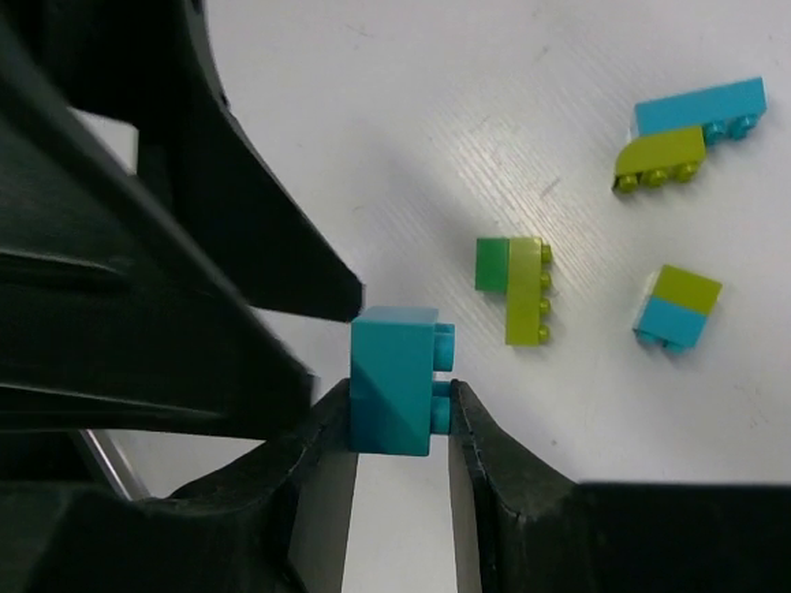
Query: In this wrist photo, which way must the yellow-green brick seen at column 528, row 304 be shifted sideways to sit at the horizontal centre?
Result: left
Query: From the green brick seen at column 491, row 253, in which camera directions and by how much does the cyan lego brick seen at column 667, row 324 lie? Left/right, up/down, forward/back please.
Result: right: 9.2 cm, then down: 4.2 cm, then back: 2.8 cm
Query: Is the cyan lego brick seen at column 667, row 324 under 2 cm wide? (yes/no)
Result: no
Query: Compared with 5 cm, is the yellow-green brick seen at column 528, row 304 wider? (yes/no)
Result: no
